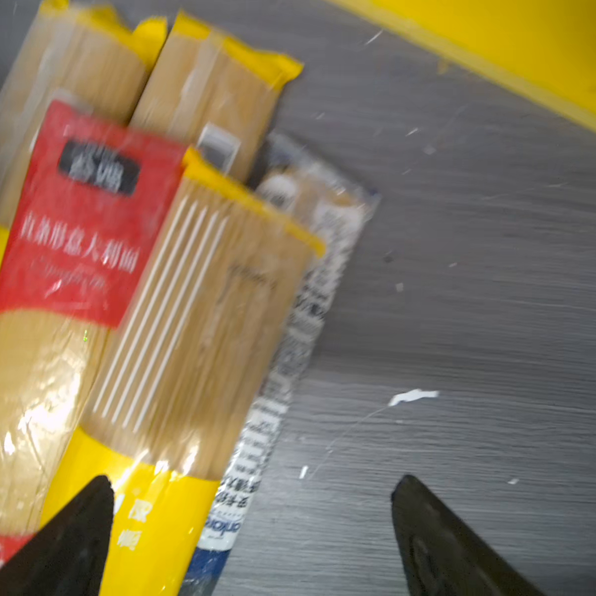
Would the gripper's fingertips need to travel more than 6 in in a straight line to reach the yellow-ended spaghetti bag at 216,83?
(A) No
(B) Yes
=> B
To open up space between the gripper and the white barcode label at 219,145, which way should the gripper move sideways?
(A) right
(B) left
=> A
